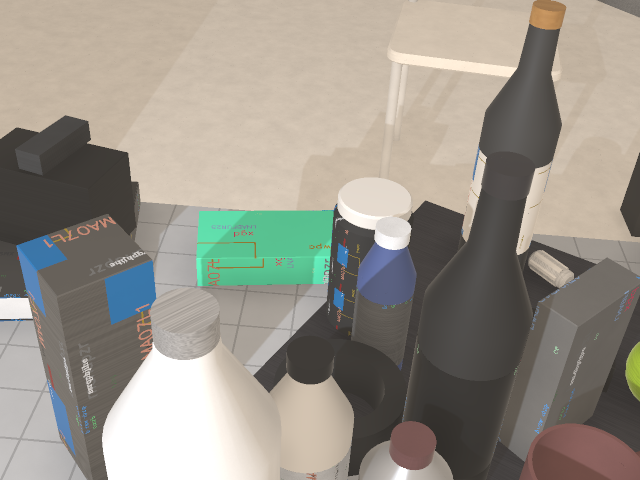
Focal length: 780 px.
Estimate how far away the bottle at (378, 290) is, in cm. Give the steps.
Real span ≈ 4.9 cm
Opposite edges: (356, 287), (412, 296)
Span in pixels = √((412 - 356)² + (296 - 287)²) = 57 px
Distance = focal length · real span / span in pixels = 780 · 4.9 / 57 = 67.1 cm
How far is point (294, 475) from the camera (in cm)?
50.9
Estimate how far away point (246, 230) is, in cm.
85.0
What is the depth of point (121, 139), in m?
2.45
